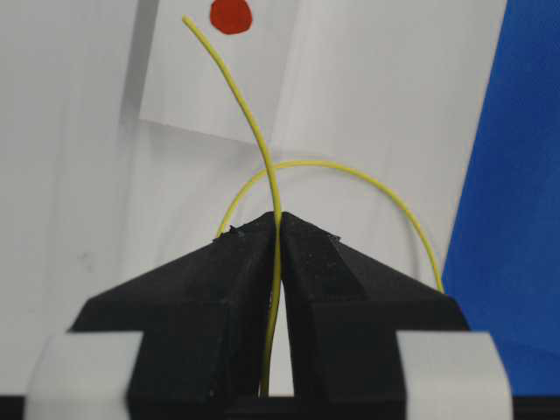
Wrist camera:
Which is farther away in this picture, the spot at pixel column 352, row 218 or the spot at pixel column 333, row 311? The spot at pixel column 352, row 218.
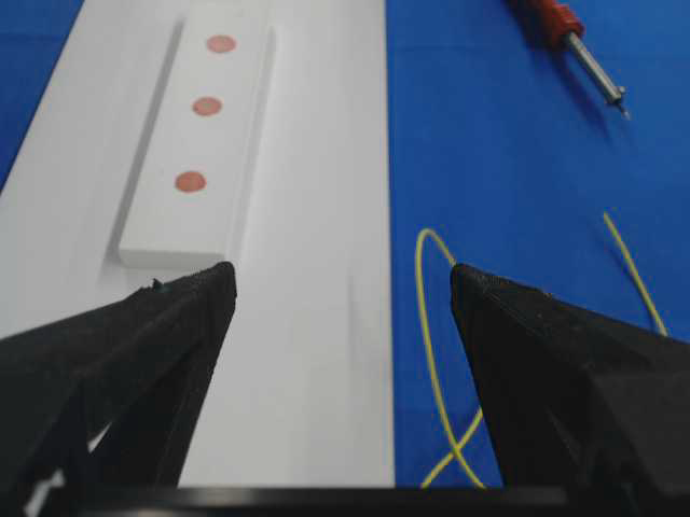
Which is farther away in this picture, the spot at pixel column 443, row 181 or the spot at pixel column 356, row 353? The spot at pixel column 443, row 181.
